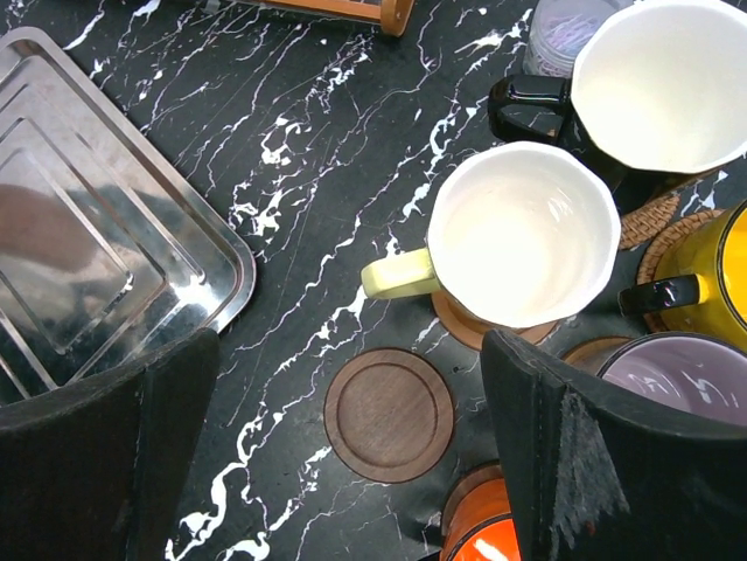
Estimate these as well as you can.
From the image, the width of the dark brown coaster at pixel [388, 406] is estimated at 9 cm.
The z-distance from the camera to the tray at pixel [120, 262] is 37 cm.
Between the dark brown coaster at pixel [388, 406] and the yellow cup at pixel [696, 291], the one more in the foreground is the yellow cup.
